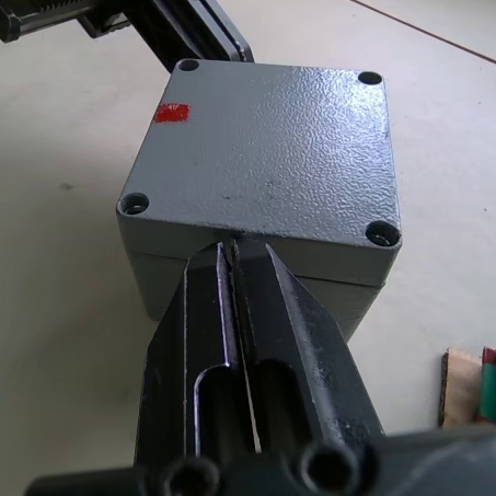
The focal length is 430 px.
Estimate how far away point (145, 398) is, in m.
0.065
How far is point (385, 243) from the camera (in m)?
0.096
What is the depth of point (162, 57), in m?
0.163
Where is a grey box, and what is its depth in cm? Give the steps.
Pixel: (275, 153)
Edge pixels: (126, 182), (397, 208)
Apparent size = sqrt((397 - 126)^2 + (208 - 182)^2) = 272 px
True size: about 6.5 cm
Distance = focal length * true size / apparent size = 430 * 6.5 / 272 = 10.3 cm
